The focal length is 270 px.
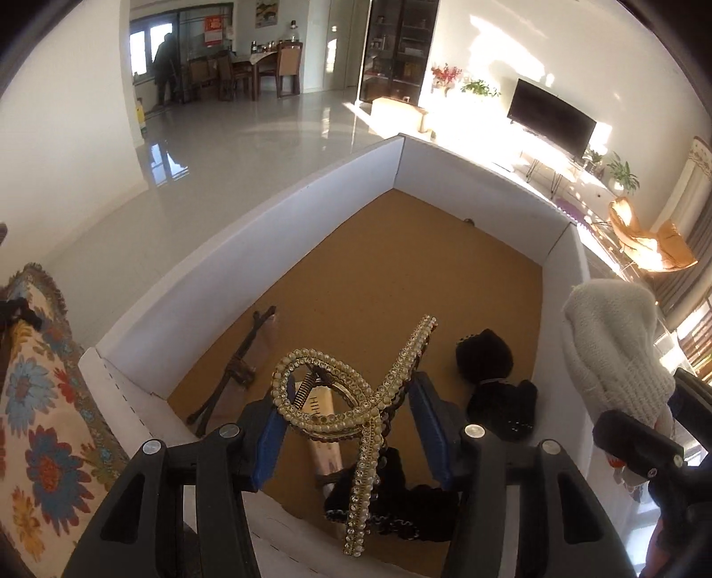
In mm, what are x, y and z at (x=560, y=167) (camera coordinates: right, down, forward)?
(2034, -1377, 1818)

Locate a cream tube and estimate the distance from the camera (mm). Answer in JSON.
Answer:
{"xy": [325, 453], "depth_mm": 178}

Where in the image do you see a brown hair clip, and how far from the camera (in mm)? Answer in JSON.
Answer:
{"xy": [235, 369], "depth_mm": 206}

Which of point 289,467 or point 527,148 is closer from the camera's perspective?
point 289,467

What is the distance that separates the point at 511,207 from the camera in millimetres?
347

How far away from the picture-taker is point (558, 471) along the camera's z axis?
0.05 m

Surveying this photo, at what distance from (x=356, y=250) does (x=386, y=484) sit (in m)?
0.25

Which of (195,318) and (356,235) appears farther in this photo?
(356,235)

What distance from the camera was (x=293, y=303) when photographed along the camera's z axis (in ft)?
0.88

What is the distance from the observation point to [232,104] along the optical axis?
293.4 centimetres

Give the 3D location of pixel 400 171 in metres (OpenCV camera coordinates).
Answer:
(0.083, -0.228, 0.409)

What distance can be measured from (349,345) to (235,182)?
1736mm

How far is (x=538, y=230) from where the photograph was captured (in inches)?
13.43

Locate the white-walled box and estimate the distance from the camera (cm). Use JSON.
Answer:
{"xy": [266, 231], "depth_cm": 23.0}

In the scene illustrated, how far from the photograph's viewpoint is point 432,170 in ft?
1.25

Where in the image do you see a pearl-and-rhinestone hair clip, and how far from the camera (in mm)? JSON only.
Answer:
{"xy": [356, 413], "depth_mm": 95}

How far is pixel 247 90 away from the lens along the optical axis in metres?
3.06

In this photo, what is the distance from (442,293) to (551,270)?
192mm

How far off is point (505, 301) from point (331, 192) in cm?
24.7

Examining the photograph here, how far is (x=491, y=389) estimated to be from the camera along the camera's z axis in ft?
0.68

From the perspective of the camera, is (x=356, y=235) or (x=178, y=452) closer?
(x=178, y=452)
